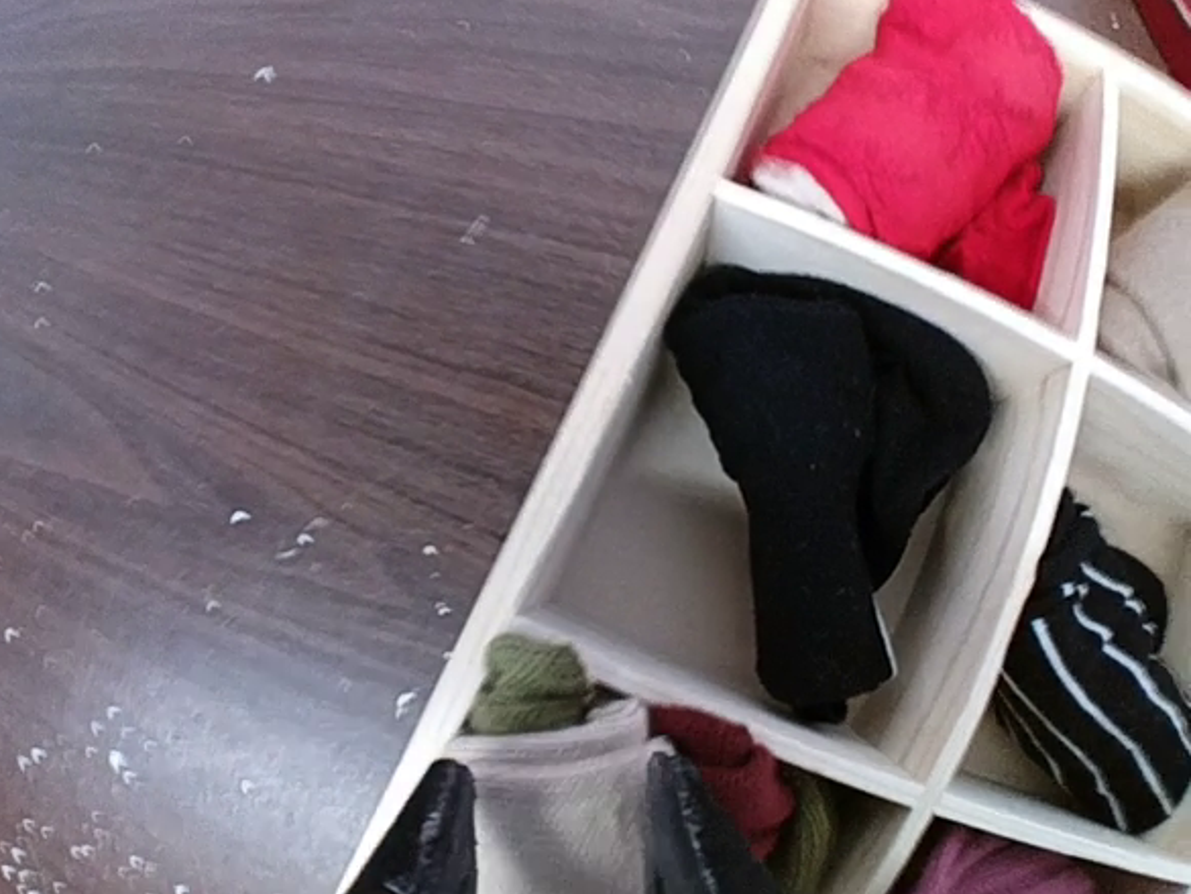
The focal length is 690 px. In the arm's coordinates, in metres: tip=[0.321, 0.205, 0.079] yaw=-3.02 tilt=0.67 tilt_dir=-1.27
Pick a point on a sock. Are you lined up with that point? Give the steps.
Sock: pixel (740, 770)
Spot straight below the gripper: (559, 789)
Error right in the image: about 0.026 m
Error up in the image: about 0.001 m
Image right, in the arm's axes = (cos(yaw), sin(yaw)) = (cos(-3.02), sin(-3.02)) = (-0.993, -0.121)
Image up, in the arm's axes = (-sin(yaw), cos(yaw)) = (0.121, -0.993)
Move = error right * image right + error up * image up = 0.026 * (-0.993, -0.121) + 0.001 * (0.121, -0.993) = (-0.026, -0.004) m
Target = tip + move = (0.321, 0.205) + (-0.026, -0.004) = (0.295, 0.201) m
Distance to move = sqrt((-0.026)^2 + (-0.004)^2) = 0.026 m
Lined up (within 0.02 m)? 0.026 >= 0.02, so no
